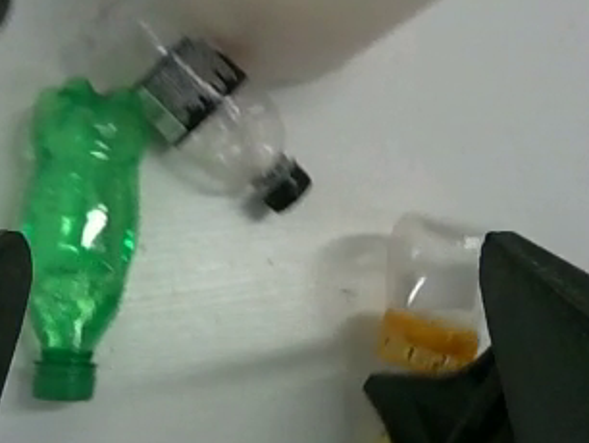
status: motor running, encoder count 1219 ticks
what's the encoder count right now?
1219 ticks

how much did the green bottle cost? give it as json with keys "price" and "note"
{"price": null, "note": "can't tell the price from the photo"}

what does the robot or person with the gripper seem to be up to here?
it looks like they're picking up or sorting plastic bottles.

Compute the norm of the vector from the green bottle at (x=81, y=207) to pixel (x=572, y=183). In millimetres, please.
367 millimeters.

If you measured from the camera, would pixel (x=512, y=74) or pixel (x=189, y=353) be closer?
Pixel (x=189, y=353).

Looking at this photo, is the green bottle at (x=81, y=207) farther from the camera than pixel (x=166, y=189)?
No.

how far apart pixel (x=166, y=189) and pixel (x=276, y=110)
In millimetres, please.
79 millimeters.

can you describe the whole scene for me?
a few plastic items are lying on a white surface, including a green bottle and a clear one with a black cap and a dark label. there's also a clear container with an orange band on the right, next to a dark gripper finger. something pale and blurry, maybe an arm, covers part of the top.

